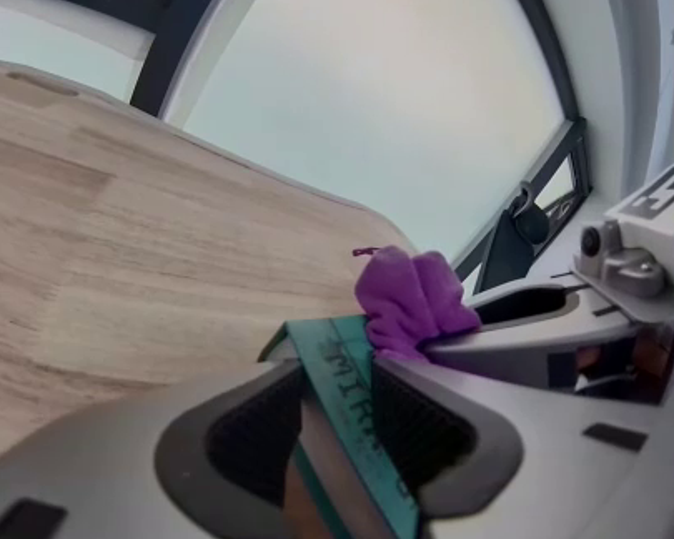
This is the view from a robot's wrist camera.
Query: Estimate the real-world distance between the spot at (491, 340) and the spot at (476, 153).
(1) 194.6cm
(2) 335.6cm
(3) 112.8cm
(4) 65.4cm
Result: 3
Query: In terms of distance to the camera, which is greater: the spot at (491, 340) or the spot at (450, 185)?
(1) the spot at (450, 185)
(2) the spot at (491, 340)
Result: 1
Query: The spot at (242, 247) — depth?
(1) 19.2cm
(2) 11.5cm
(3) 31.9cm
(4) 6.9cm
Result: 1
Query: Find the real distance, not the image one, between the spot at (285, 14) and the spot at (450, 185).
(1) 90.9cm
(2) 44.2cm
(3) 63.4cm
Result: 1
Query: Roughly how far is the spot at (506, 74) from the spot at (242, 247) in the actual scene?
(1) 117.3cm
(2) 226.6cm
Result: 1
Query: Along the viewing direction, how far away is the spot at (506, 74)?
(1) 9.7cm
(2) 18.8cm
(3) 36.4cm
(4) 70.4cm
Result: 4
